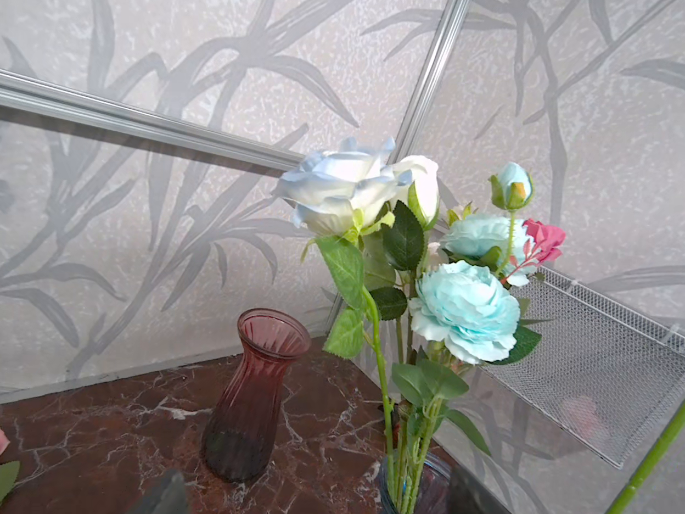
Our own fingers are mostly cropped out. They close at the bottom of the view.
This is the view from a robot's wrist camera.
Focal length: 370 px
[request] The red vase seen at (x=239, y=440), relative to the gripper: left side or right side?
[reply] left
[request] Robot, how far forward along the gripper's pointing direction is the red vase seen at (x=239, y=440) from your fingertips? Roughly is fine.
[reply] 29 cm
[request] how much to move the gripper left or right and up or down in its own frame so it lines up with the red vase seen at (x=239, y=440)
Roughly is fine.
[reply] left by 10 cm / down by 32 cm
